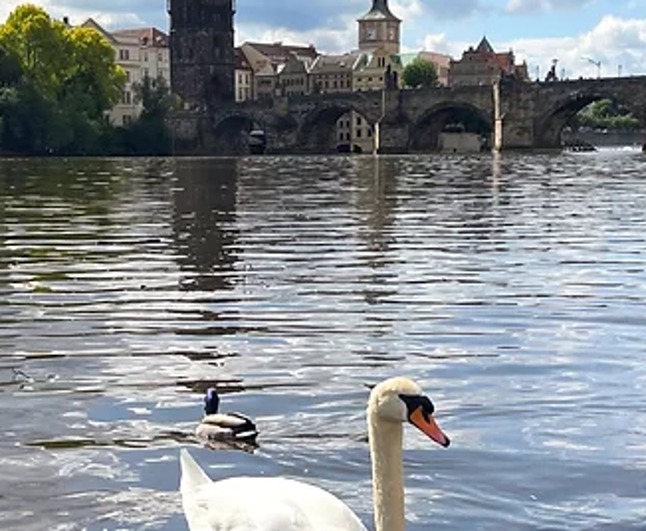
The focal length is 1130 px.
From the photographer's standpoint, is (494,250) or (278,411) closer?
(278,411)

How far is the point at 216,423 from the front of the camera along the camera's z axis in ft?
28.3

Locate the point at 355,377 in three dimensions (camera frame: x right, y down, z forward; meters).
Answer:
(0.31, 1.08, 10.89)

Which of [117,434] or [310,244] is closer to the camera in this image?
[117,434]

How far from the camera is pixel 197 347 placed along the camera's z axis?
1239 centimetres

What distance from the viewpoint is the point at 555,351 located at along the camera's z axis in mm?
12200

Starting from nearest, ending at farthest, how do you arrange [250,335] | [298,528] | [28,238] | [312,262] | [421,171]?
[298,528] < [250,335] < [312,262] < [28,238] < [421,171]

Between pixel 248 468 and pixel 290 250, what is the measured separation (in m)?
14.5

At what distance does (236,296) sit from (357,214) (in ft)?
55.4

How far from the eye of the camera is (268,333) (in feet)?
43.5

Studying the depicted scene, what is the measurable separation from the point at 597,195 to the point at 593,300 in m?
27.5

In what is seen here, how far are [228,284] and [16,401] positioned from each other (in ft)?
25.4

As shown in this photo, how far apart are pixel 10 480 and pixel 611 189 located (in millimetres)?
41770

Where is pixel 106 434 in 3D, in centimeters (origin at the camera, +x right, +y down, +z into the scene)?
(-171, 133, 882)

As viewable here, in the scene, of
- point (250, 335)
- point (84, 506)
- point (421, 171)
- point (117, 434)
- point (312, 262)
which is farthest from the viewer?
point (421, 171)

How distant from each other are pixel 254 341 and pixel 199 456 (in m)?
4.46

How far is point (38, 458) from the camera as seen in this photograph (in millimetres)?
8166

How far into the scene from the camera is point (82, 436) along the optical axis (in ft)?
28.6

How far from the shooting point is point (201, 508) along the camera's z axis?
20.6ft

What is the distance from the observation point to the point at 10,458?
26.7 ft

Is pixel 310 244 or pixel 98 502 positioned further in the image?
pixel 310 244

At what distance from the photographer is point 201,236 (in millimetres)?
25531

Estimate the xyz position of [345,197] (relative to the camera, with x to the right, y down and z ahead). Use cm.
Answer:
(84, -256, 4237)
